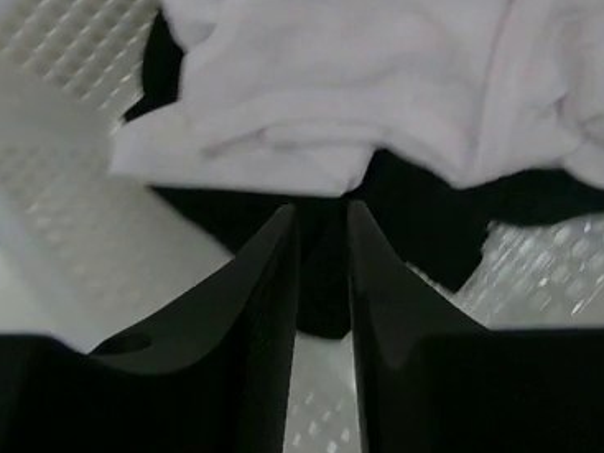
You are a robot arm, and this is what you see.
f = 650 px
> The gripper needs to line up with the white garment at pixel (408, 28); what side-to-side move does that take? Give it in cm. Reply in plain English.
The left/right gap between the gripper fingers and the white garment at pixel (408, 28) measures 3.5 cm right.
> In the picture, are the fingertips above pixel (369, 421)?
Yes.
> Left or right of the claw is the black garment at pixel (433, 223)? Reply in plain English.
The black garment at pixel (433, 223) is positioned to the gripper's right.
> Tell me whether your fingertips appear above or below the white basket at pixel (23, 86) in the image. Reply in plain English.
The fingertips appear below the white basket at pixel (23, 86) in the image.
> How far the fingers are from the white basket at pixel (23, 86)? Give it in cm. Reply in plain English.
Measured at the fingertips, my distance to the white basket at pixel (23, 86) is 25.0 cm.
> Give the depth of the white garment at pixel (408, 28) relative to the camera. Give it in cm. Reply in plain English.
The white garment at pixel (408, 28) is at a depth of 28.8 cm.
